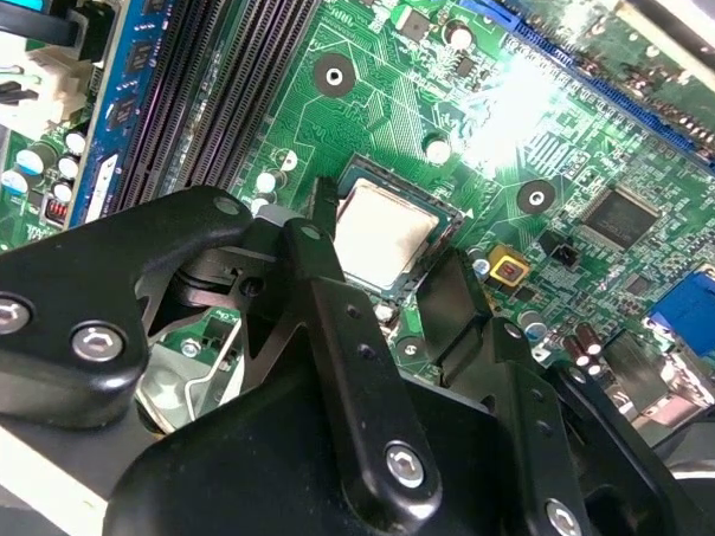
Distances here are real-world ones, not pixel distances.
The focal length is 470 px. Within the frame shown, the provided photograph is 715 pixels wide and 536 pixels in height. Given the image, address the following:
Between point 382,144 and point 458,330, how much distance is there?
61 mm

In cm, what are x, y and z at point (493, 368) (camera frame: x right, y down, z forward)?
(3.1, 2.3, 10.6)

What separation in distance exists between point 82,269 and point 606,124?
14.4cm

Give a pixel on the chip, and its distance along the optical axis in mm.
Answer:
(382, 233), 156 mm

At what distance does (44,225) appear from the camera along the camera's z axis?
0.16 metres

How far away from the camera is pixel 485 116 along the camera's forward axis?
0.14m

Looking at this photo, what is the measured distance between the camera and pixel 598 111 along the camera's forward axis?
139mm

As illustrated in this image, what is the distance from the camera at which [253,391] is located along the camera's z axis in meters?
0.07

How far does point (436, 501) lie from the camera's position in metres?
0.06

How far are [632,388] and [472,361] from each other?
0.283 feet

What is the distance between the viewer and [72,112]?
0.13m

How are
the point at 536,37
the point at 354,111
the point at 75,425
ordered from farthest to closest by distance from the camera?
the point at 354,111, the point at 536,37, the point at 75,425

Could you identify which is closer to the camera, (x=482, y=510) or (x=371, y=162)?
(x=482, y=510)

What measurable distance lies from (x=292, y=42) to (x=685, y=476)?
17.1 centimetres

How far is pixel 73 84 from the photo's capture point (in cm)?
12.4

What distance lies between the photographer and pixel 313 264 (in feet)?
0.32

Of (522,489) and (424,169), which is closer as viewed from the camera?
(522,489)

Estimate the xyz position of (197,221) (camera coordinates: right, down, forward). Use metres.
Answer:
(-0.033, -0.010, 0.096)
